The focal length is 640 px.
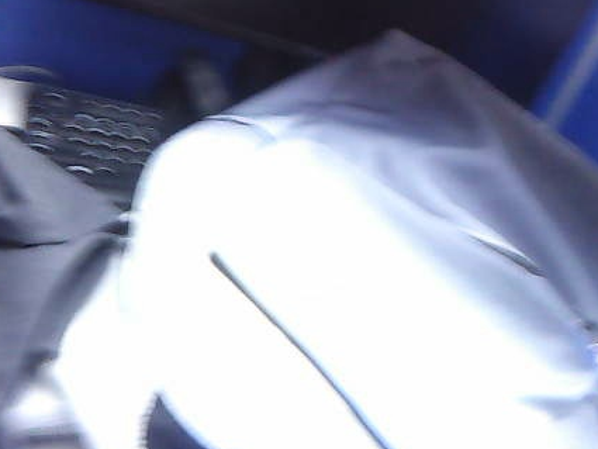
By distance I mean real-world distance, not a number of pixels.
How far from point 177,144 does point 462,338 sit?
234 millimetres

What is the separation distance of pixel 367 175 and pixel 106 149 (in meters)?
0.251

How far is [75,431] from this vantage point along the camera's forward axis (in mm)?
363

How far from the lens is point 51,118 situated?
0.577m

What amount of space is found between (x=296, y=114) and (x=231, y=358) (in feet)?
0.830

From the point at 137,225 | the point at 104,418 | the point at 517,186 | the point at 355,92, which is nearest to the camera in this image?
the point at 104,418

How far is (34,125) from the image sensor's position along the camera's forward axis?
558 mm

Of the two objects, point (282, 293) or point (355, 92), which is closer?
point (282, 293)

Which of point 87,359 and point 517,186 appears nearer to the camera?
point 87,359

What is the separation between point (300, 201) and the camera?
0.435m

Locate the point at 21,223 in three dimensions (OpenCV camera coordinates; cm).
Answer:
(-15.2, -0.1, 35.6)

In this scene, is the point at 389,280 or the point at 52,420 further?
the point at 389,280

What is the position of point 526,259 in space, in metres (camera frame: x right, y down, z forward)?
(0.165, 0.025, 0.460)

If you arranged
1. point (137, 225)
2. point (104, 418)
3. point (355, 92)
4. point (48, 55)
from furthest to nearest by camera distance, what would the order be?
point (48, 55) → point (355, 92) → point (137, 225) → point (104, 418)

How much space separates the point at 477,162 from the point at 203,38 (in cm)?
36.8

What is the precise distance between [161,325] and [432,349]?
0.546 ft

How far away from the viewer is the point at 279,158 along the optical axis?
0.465 meters

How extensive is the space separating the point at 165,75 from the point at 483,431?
0.465 meters

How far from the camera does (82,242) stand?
370 mm

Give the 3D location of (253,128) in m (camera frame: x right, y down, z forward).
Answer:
(-0.036, -0.076, 0.505)

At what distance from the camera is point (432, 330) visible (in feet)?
1.333

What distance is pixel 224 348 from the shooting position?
345 mm

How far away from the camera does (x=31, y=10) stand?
2.132ft
